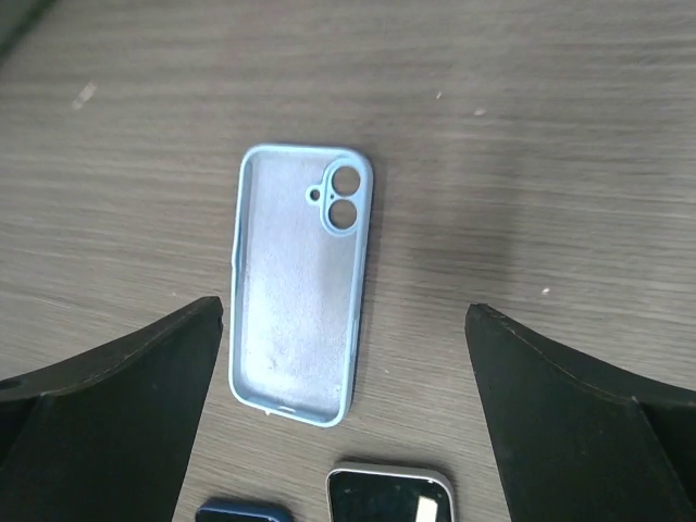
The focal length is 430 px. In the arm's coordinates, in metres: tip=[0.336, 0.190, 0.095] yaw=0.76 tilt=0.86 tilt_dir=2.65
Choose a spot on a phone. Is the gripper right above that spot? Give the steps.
Phone: pixel (365, 492)
Going straight down, the gripper lands at: (396, 285)
Gap right in the picture ≈ -0.014 m
Gap up in the picture ≈ -0.114 m
Picture right, in the arm's axes = (cos(yaw), sin(yaw)) = (cos(0.76), sin(0.76)) = (0.725, 0.689)
Picture up, in the arm's axes = (-sin(yaw), cos(yaw)) = (-0.689, 0.725)
Move = gap right · picture right + gap up · picture up = -0.014 · (0.725, 0.689) + (-0.114) · (-0.689, 0.725) = (0.068, -0.092) m
New position = tip + move = (0.336, 0.190) + (0.068, -0.092) = (0.404, 0.098) m
Length of the move = √(0.068² + (-0.092)²) = 0.114 m
Lined up (within 0.02 m)? 0.114 ≥ 0.02, so no
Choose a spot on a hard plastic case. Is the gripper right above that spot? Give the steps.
Hard plastic case: pixel (298, 266)
Going straight down, the gripper lands at: (396, 285)
Gap right in the picture ≈ -0.057 m
Gap up in the picture ≈ 0.008 m
Picture right, in the arm's axes = (cos(yaw), sin(yaw)) = (cos(0.76), sin(0.76)) = (0.725, 0.689)
Picture up, in the arm's axes = (-sin(yaw), cos(yaw)) = (-0.689, 0.725)
Move = gap right · picture right + gap up · picture up = -0.057 · (0.725, 0.689) + 0.008 · (-0.689, 0.725) = (-0.047, -0.033) m
New position = tip + move = (0.336, 0.190) + (-0.047, -0.033) = (0.289, 0.157) m
Length of the move = √((-0.047)² + (-0.033)²) = 0.057 m
Lined up (within 0.02 m)? 0.057 ≥ 0.02, so no
